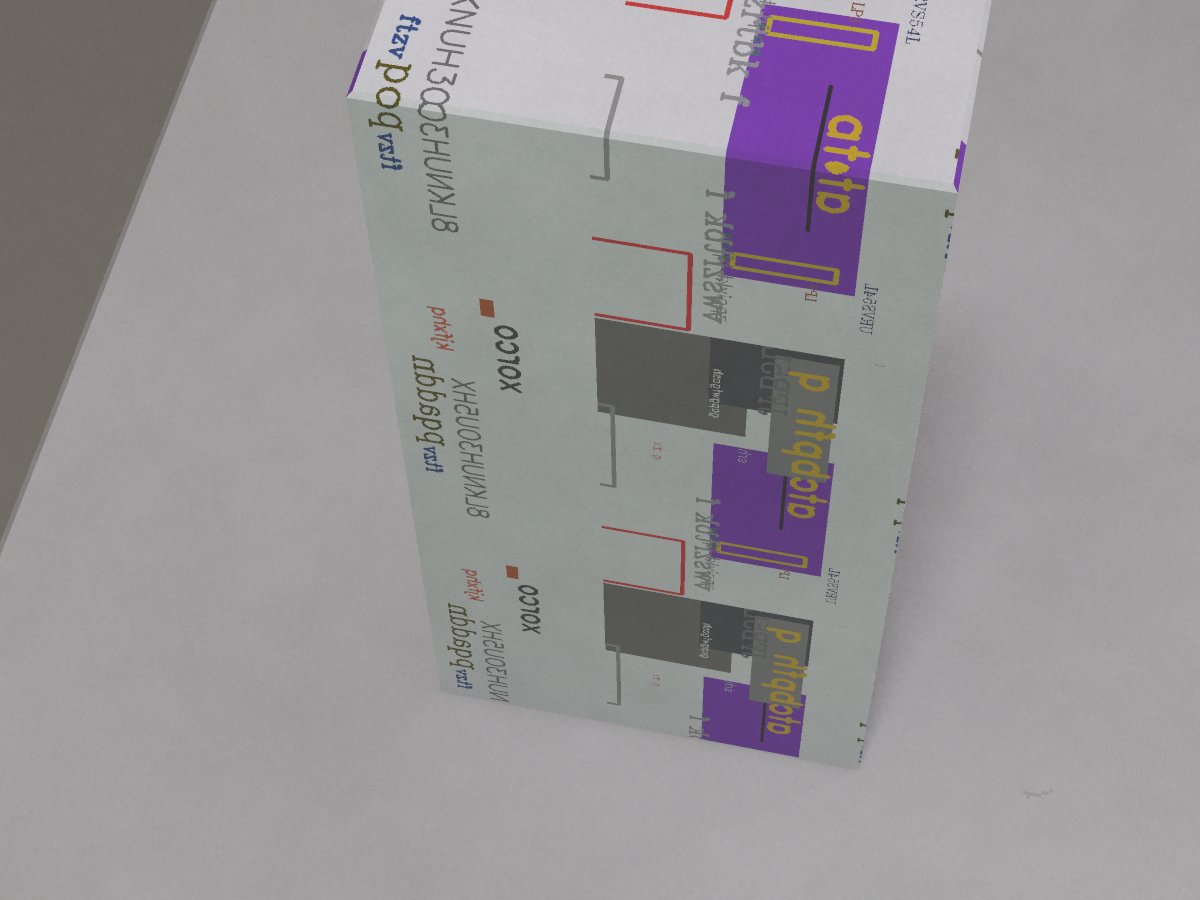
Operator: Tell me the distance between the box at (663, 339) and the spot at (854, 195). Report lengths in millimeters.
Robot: 48
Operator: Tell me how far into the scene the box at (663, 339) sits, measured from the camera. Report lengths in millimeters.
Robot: 355
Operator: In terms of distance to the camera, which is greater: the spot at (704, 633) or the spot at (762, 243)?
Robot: spot at (704, 633)
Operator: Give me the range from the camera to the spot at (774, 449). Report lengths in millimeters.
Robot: 373
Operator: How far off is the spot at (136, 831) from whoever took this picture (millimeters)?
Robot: 456
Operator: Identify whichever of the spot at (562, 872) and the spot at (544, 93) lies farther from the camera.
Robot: spot at (562, 872)
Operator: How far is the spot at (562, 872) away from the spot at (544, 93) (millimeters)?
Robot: 181
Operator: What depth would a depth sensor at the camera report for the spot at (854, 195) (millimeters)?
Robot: 318
